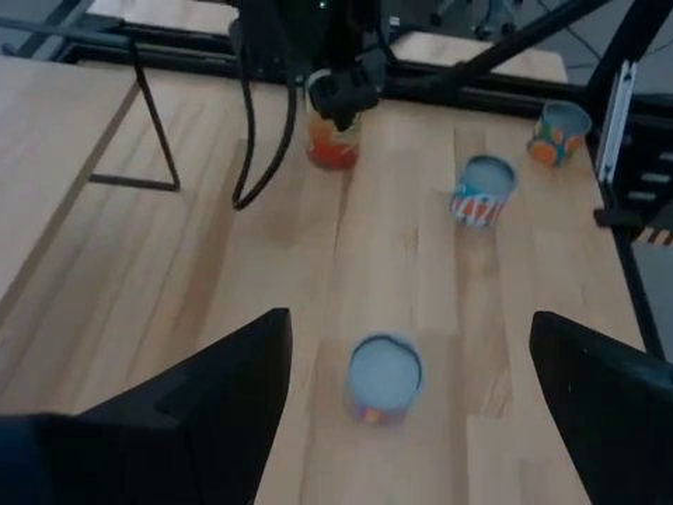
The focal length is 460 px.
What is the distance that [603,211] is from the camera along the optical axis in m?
0.545

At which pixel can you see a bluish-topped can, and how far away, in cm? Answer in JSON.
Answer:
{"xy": [387, 378], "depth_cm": 37.0}

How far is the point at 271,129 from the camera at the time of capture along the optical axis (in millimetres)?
610

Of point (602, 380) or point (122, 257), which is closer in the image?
point (602, 380)

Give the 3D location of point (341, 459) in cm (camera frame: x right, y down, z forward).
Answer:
(0.5, 17.4, 38.1)

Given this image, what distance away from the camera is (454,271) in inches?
19.37

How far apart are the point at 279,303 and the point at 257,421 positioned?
382 mm

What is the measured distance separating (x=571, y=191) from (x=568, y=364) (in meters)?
0.561

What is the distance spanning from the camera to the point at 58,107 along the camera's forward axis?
15.37 inches

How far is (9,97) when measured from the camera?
39.4cm

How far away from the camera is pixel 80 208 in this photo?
52.3 centimetres

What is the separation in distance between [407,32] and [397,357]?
0.584 m

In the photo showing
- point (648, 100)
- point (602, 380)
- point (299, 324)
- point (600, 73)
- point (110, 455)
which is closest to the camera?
point (110, 455)

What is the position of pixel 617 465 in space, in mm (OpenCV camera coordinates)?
(48, 36, 72)

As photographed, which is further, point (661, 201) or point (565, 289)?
point (661, 201)

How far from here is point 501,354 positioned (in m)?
0.439

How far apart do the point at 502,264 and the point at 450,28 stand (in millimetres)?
2209

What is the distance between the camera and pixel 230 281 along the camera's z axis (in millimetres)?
475
